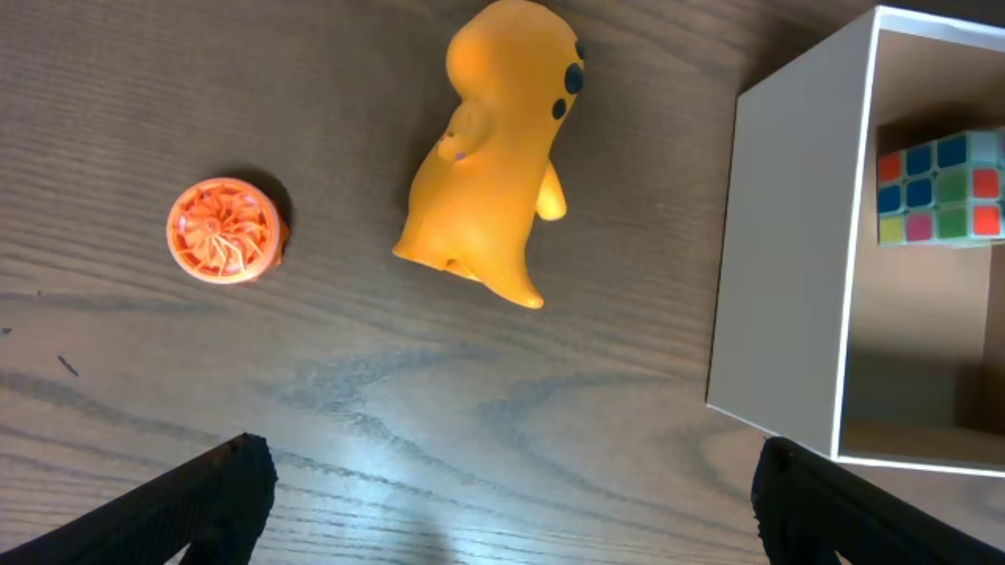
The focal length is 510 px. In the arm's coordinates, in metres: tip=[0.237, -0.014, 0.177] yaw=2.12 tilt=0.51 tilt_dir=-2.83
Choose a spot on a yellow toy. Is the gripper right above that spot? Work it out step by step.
Yellow toy: pixel (487, 179)
Going straight down, the gripper lands at: (459, 357)
Error right in the image ≈ 0.008 m
Error up in the image ≈ 0.083 m
Image right, in the arm's axes = (cos(yaw), sin(yaw)) = (cos(2.12), sin(2.12)) = (-0.522, 0.853)
Image up, in the arm's axes = (-sin(yaw), cos(yaw)) = (-0.853, -0.522)
Move = error right * image right + error up * image up = 0.008 * (-0.522, 0.853) + 0.083 * (-0.853, -0.522) = (-0.075, -0.037) m
Goal = tip + move = (0.237, -0.014) + (-0.075, -0.037) = (0.162, -0.051) m
Distance to move = sqrt((-0.075)^2 + (-0.037)^2) = 0.084 m
Lined up (within 0.02 m)? 0.084 >= 0.02, so no
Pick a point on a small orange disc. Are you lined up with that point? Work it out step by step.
Small orange disc: pixel (228, 233)
Going straight down, the gripper lands at: (459, 357)
Error right in the image ≈ -0.113 m
Error up in the image ≈ 0.062 m
Image right, in the arm's axes = (cos(yaw), sin(yaw)) = (cos(2.12), sin(2.12)) = (-0.522, 0.853)
Image up, in the arm's axes = (-sin(yaw), cos(yaw)) = (-0.853, -0.522)
Move = error right * image right + error up * image up = -0.113 * (-0.522, 0.853) + 0.062 * (-0.853, -0.522) = (0.006, -0.129) m
Goal = tip + move = (0.237, -0.014) + (0.006, -0.129) = (0.243, -0.143) m
Distance to move = sqrt(0.006^2 + (-0.129)^2) = 0.129 m
Lined up (within 0.02 m)? 0.129 >= 0.02, so no
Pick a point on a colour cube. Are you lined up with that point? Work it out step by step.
Colour cube: pixel (939, 198)
Going straight down, the gripper lands at: (459, 357)
Error right in the image ≈ 0.255 m
Error up in the image ≈ 0.089 m
Image right, in the arm's axes = (cos(yaw), sin(yaw)) = (cos(2.12), sin(2.12)) = (-0.522, 0.853)
Image up, in the arm's axes = (-sin(yaw), cos(yaw)) = (-0.853, -0.522)
Move = error right * image right + error up * image up = 0.255 * (-0.522, 0.853) + 0.089 * (-0.853, -0.522) = (-0.209, 0.171) m
Goal = tip + move = (0.237, -0.014) + (-0.209, 0.171) = (0.028, 0.157) m
Distance to move = sqrt((-0.209)^2 + 0.171^2) = 0.270 m
Lined up (within 0.02 m)? 0.270 >= 0.02, so no
